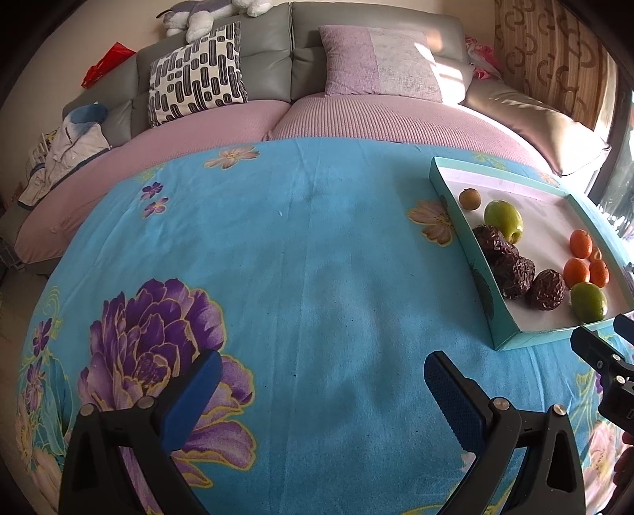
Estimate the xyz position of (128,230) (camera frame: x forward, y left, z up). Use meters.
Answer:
(0.234, 0.244, 0.062)

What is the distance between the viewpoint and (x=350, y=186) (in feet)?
0.849

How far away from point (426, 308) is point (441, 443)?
3.74 inches

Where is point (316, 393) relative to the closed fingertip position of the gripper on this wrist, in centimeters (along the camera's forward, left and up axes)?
(0.0, 0.3, -3.2)

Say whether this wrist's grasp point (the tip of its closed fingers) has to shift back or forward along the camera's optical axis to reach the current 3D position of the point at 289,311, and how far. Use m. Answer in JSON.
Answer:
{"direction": "forward", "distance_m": 0.035}

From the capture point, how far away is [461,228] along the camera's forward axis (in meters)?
0.193

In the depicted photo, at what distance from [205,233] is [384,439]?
0.230 metres

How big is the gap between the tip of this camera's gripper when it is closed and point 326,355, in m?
0.020

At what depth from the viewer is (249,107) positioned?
579mm

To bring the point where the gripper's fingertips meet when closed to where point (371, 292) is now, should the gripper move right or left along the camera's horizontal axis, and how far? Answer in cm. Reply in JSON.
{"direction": "right", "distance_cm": 3.6}

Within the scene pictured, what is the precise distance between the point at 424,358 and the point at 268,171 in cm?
27.6

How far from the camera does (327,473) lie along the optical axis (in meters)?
0.101

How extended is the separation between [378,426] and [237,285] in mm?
140

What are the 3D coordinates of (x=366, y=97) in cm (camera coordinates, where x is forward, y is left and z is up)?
(52.0, -12.3, 49.5)

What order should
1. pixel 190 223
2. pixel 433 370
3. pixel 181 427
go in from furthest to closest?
pixel 190 223, pixel 433 370, pixel 181 427

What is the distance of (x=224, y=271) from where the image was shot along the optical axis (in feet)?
0.625

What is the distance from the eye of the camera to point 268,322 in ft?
0.526

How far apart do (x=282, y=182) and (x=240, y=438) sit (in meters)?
0.259

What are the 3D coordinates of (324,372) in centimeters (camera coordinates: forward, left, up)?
(13.9, -0.2, -5.6)

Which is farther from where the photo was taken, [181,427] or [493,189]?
[493,189]

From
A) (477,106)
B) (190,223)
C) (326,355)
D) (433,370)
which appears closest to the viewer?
(433,370)

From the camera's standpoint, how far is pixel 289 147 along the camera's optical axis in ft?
1.075

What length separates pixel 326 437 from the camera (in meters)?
0.115

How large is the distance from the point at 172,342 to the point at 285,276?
101 mm

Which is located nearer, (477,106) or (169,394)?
(169,394)

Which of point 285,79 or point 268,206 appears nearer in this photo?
point 268,206

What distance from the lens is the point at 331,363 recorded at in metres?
0.142
